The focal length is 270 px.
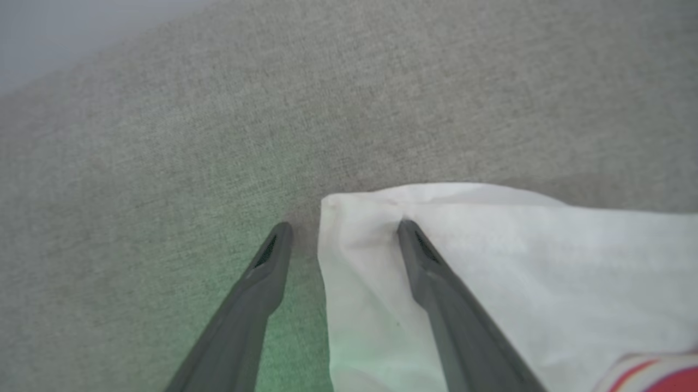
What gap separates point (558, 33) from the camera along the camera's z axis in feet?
0.354

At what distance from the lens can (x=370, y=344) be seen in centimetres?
9.2

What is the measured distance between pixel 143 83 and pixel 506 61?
6.22 inches

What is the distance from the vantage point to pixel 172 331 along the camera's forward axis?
10.3 centimetres

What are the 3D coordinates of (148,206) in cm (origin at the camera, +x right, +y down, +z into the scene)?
(-8.2, 0.9, 11.0)

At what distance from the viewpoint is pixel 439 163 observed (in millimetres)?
106

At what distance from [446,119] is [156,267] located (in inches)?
5.21

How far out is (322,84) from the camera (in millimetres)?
112

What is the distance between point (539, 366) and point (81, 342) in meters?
0.177

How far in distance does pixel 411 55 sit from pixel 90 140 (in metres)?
0.146

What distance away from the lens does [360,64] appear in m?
0.112

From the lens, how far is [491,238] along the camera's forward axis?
92 millimetres

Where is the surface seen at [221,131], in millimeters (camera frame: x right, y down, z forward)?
(-52, -23, 112)

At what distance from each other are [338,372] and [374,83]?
11.4 centimetres

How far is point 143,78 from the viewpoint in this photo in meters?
0.118

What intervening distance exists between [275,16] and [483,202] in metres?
0.119

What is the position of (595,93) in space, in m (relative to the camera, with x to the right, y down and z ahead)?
(0.103, -0.038, 0.105)

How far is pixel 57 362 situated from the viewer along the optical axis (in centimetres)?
10.4
